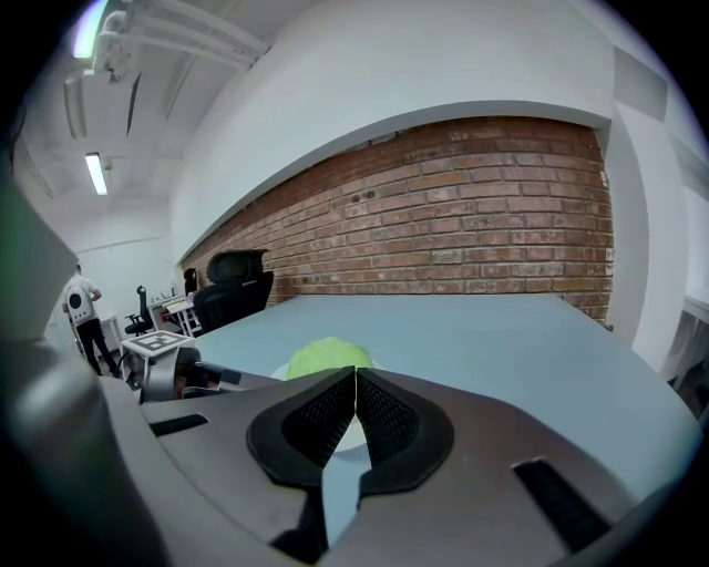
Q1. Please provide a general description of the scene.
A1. The photo is a wide-angle view of an indoor workspace, with a gripper in the foreground above a pale blue-grey tabletop. A rounded green object rests on something white just beyond the gripper. White walls, a recessed section of wall, office furniture and a person appear in the background.

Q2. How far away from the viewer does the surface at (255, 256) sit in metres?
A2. 0.73m

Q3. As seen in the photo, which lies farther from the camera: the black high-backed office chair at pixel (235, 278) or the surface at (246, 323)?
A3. the black high-backed office chair at pixel (235, 278)

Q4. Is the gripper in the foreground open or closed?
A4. Closed, with the fingertips touching

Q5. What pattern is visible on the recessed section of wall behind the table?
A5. Reddish-brown brickwork

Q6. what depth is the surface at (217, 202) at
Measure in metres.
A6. 1.03m

